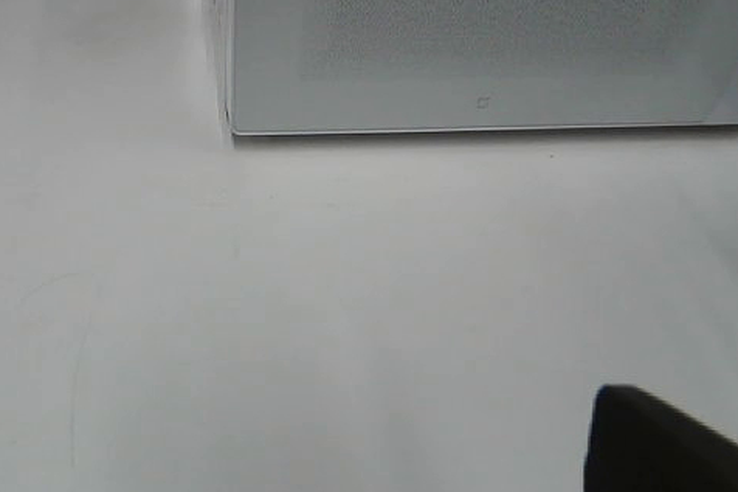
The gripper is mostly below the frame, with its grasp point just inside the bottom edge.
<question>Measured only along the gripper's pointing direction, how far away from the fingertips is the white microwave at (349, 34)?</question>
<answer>394 millimeters.</answer>
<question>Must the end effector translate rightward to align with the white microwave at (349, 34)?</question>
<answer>Yes.</answer>
